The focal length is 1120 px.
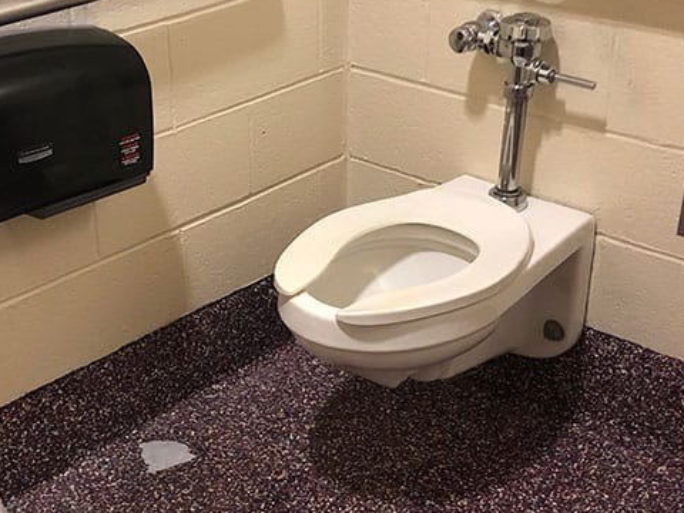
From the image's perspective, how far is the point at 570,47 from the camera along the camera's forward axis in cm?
192

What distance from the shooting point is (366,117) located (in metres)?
2.25

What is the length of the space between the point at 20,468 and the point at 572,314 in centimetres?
101

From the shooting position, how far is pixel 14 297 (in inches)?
69.3

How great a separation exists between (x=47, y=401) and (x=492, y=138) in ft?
3.02

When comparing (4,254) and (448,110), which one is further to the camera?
(448,110)

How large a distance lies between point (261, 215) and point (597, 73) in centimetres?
68

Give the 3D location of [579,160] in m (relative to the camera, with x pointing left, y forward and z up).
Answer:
(-0.41, 1.97, 0.17)

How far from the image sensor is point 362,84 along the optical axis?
2.23 meters

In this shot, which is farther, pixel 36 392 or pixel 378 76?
pixel 378 76

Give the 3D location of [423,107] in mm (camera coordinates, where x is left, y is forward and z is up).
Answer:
(-154, 2141, 281)

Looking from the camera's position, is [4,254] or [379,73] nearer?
[4,254]

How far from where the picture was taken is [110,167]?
1692 mm

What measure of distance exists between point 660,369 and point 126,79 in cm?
104

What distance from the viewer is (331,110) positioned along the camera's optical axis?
2.24 meters

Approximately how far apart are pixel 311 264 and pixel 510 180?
44cm

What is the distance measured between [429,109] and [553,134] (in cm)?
26

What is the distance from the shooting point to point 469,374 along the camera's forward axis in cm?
219

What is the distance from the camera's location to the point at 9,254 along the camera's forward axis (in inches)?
68.1

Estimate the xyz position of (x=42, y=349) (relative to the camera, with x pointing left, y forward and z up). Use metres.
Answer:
(0.50, 1.84, -0.16)

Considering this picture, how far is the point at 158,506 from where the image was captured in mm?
1866
